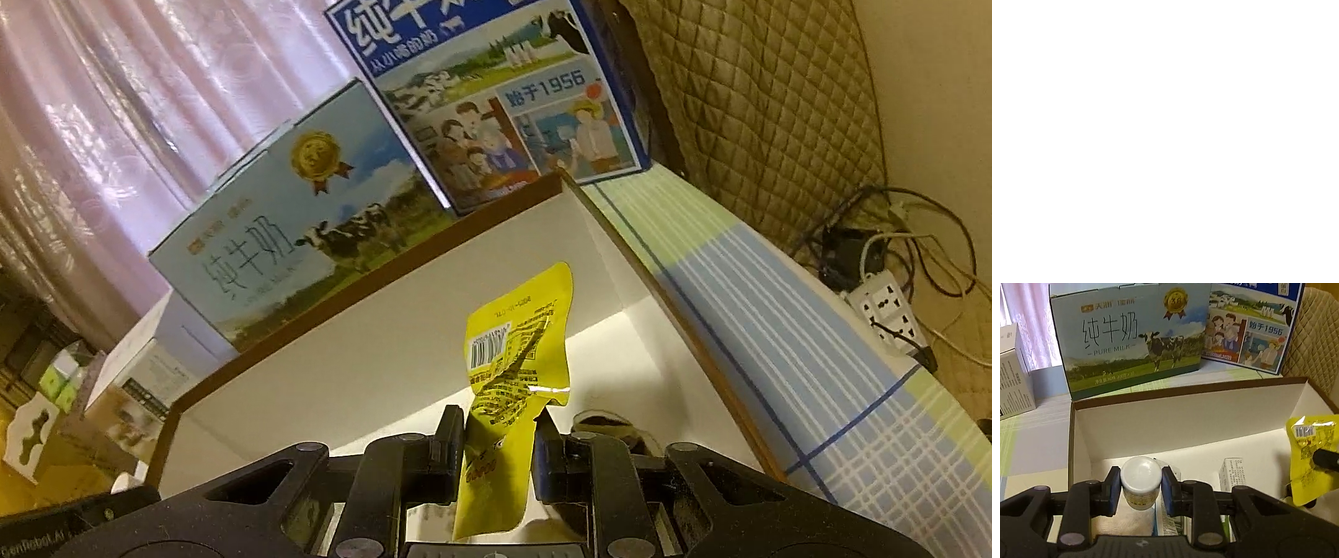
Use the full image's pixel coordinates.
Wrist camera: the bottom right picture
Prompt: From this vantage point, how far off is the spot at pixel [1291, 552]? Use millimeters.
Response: Roughly 52 mm from the viewpoint.

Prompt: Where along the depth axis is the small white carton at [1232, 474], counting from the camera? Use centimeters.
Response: Roughly 28.6 cm from the viewpoint.

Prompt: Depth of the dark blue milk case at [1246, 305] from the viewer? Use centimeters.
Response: Looks like 42.7 cm.

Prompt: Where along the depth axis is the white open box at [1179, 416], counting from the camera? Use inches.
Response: Looks like 11.9 in.

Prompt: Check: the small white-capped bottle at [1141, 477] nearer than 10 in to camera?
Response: yes

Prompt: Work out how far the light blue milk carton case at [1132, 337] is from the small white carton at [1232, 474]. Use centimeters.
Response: About 26.7 cm apart.

